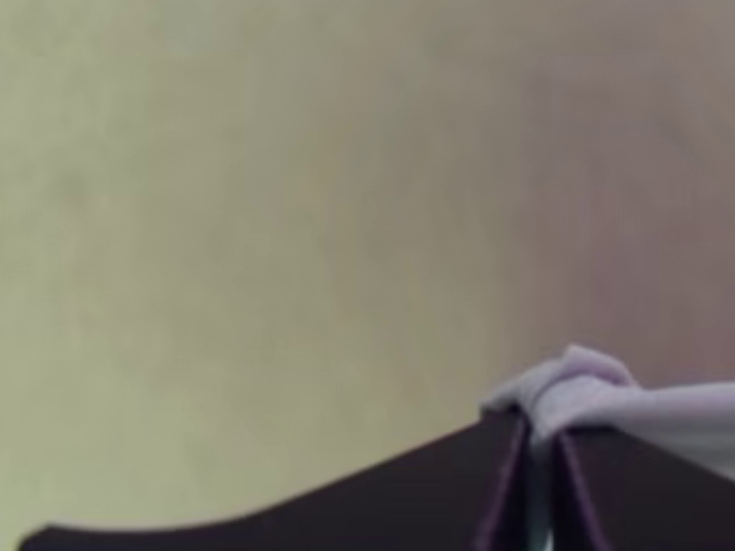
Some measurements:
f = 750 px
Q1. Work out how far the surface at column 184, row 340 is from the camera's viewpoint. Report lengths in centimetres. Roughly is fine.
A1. 18 cm

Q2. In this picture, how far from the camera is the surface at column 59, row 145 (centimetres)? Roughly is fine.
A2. 18 cm

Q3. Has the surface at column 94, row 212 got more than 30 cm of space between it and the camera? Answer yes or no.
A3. no

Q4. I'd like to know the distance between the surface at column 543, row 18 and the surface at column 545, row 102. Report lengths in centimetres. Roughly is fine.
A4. 3 cm

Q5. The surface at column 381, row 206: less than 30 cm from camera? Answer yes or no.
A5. yes

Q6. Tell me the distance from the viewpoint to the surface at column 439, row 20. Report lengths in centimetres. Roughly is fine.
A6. 21 cm

